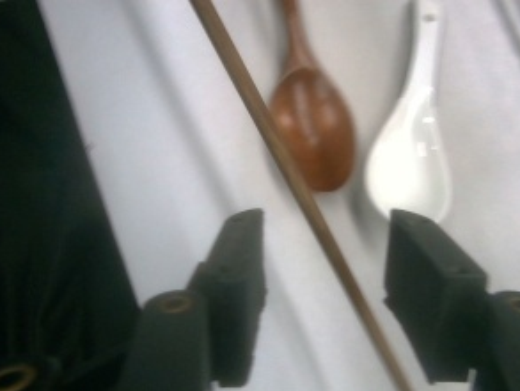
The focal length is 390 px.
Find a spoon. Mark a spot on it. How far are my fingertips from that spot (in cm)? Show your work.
Where the fingertips would meet: pixel (321, 236), depth ≈ 11.2 cm
Spoon: pixel (311, 112), depth ≈ 17.9 cm
Ahead = object depth − fingertip depth = 17.9 − 11.2 = 6.7 cm
Right of the fingertips ≈ 0.1 cm
Down from the fingertips ≈ -5.3 cm
Straight-line distance = √(ahead² + right² + down²) = √(6.7² + 0.1² + (-5.3)²) = 8.5 cm
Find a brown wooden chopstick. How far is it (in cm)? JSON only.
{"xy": [224, 39], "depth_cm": 19.8}
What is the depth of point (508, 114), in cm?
21.2
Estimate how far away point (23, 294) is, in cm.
21.2
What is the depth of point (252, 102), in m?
0.194
